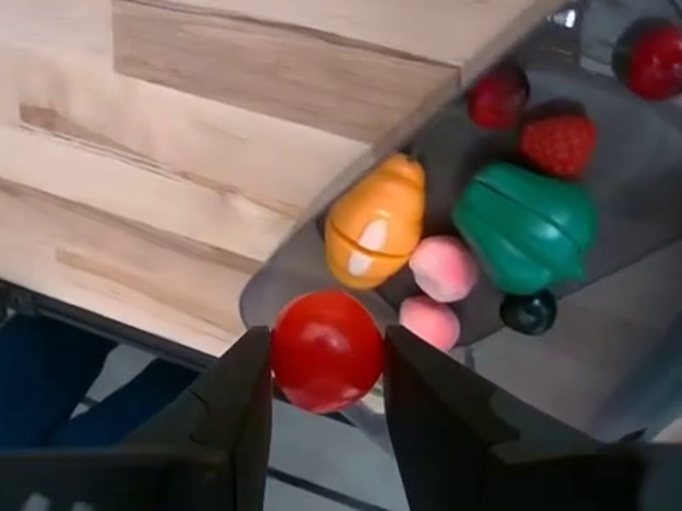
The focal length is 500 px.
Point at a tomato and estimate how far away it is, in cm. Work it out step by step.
Position in the image: (328, 347)
Opposite edges: (301, 297), (349, 404)
Size in pixels = √((349 − 301)² + (404 − 297)²) = 117 px
Physical size ≈ 2.3 cm
Depth = focal length × physical size ÷ size in pixels = 500 × 2.3 ÷ 117 = 9.8 cm
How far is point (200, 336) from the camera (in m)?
0.352
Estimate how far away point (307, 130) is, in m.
0.246
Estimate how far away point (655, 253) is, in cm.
22.7
